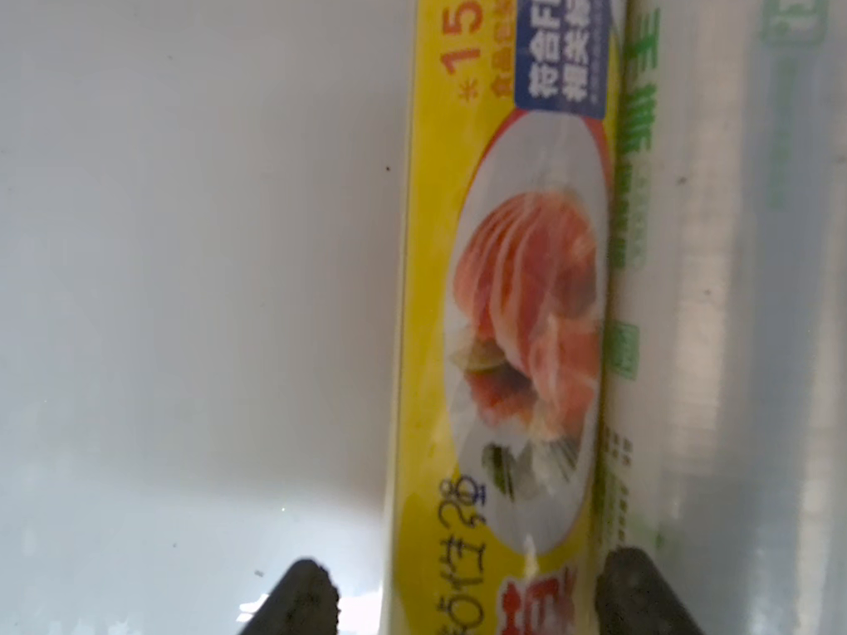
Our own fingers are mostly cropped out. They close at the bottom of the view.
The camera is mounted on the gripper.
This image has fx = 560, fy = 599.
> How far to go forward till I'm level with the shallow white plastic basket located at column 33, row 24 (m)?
approx. 0.068 m
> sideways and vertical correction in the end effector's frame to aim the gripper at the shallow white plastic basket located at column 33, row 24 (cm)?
left 9.3 cm; up 8.0 cm
